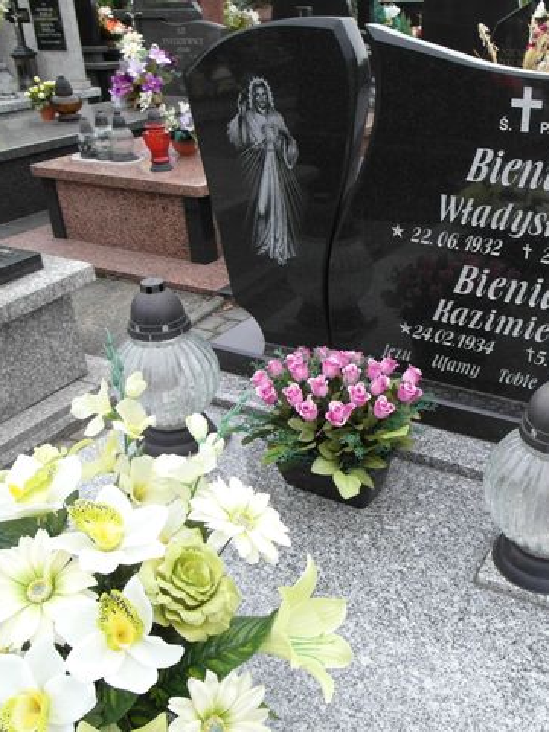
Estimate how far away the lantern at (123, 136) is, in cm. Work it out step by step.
Edge pixels: (117, 110), (125, 161)
Physical size ≈ 28.6 cm
Size in the image = √((125 - 117)² + (161 - 110)²) = 52 px
Focal length ≈ 680 px
Distance = focal length · physical size / size in the image = 680 · 28.6 / 52 = 374.0 cm
